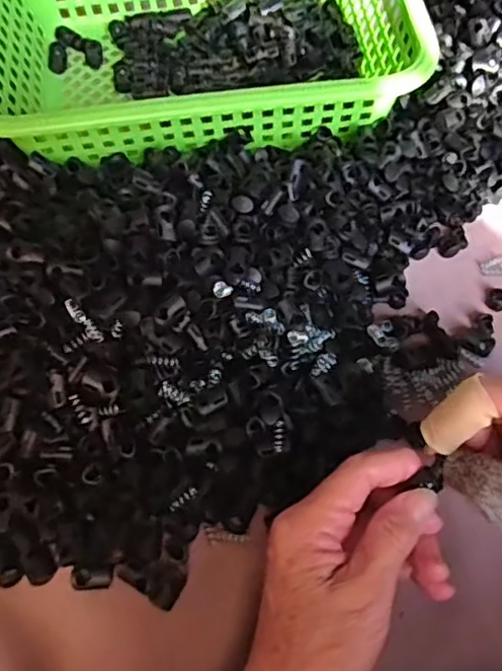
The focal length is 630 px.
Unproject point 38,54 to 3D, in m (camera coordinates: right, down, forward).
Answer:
(-0.164, -0.218, 0.499)

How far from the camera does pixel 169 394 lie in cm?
34.8

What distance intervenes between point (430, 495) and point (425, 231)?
19.5 cm

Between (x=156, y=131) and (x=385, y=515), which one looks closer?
(x=385, y=515)

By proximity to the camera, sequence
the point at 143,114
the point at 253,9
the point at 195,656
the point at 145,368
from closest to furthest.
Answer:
1. the point at 195,656
2. the point at 145,368
3. the point at 143,114
4. the point at 253,9

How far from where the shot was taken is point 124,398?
1.120ft

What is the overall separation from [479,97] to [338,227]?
16.0cm

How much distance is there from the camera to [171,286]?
0.351 m

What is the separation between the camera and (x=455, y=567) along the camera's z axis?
31.4cm

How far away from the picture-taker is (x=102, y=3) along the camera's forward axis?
0.520 meters

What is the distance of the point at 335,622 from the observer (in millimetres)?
253

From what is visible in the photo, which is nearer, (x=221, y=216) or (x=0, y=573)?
(x=0, y=573)

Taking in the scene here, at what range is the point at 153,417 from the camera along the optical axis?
0.342m

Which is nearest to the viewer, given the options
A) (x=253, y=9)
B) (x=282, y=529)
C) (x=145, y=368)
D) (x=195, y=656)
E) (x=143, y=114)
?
(x=282, y=529)

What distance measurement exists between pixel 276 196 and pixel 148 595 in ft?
0.750

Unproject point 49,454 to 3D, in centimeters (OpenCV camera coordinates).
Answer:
(-10.5, 6.2, 33.5)

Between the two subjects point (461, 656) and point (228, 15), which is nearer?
point (461, 656)

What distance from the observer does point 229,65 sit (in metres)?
0.491

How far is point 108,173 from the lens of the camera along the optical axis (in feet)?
1.360

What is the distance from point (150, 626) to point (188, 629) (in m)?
0.019

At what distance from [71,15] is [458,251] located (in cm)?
36.8

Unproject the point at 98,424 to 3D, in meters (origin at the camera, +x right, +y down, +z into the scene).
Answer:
(-0.080, 0.047, 0.336)

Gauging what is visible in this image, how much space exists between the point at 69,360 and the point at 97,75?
0.904 ft
